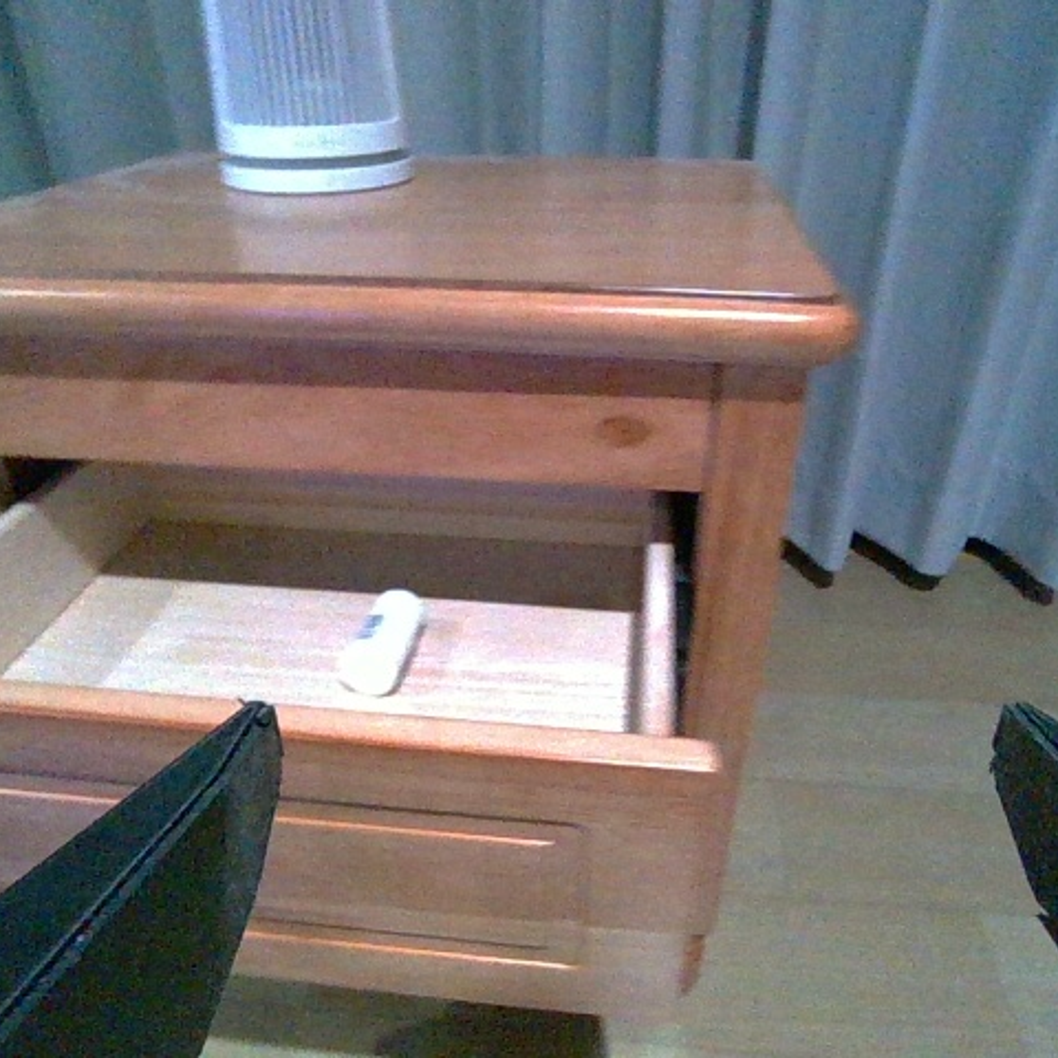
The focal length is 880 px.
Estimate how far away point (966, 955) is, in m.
0.651
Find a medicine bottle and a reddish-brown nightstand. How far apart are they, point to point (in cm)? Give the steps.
Medicine bottle: at (380, 640), depth ≈ 46.0 cm
Reddish-brown nightstand: at (386, 309), depth ≈ 35.7 cm
Offset in the image plane ≈ 14.8 cm
Depth offset = 46.0 − 35.7 = 10.3 cm
Distance = √(offset in the image plane² + depth offset²) = √(14.8² + 10.3²) = 18.0 cm
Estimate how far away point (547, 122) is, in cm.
84.3
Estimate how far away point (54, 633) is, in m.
0.486
